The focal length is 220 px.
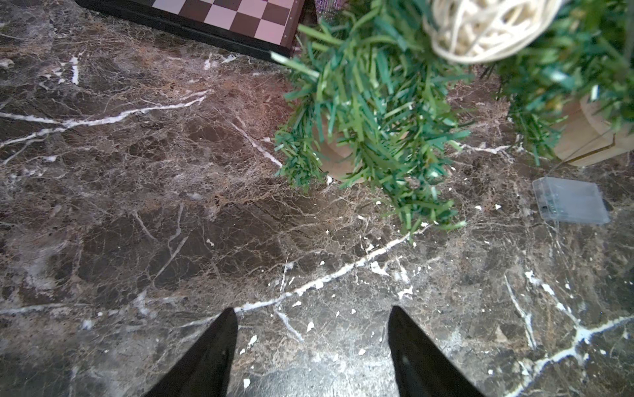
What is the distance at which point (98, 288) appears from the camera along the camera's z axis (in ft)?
0.66

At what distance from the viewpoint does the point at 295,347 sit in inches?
8.20

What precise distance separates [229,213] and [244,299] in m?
0.08

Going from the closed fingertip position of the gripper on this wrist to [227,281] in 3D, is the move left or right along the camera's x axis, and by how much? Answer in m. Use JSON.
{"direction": "left", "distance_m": 0.082}

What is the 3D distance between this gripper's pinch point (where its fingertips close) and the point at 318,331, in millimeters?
141

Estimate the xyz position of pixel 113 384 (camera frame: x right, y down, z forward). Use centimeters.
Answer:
(-16.3, 14.8, 18.2)

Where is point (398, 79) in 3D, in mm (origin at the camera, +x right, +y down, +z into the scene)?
(39, -47, 98)

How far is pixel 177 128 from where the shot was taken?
25.9 cm

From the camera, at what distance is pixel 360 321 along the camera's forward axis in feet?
0.73

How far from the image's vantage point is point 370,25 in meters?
0.09

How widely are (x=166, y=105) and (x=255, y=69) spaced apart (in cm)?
11.7

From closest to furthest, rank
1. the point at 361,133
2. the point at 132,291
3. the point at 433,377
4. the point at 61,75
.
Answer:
the point at 433,377, the point at 361,133, the point at 132,291, the point at 61,75

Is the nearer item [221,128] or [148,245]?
[148,245]

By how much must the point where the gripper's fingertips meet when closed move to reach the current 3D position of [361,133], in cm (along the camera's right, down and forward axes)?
(2.4, -7.7, 1.1)

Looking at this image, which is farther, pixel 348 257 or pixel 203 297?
pixel 348 257

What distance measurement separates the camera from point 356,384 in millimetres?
206

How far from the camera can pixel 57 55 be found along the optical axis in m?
0.27

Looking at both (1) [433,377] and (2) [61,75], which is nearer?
(1) [433,377]

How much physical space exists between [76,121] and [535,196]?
0.57 meters

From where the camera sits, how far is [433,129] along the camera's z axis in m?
0.12

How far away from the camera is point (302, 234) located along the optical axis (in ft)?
0.79

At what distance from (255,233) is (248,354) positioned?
0.337 feet

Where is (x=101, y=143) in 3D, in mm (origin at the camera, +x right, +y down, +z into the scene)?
(-229, -50, 242)

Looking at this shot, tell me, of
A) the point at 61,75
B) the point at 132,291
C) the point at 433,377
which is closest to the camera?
the point at 433,377

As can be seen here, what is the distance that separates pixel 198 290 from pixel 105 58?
0.954 ft

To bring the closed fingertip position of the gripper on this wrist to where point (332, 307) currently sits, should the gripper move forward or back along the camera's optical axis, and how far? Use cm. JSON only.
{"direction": "forward", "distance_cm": 12.8}

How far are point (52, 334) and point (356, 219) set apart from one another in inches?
11.43
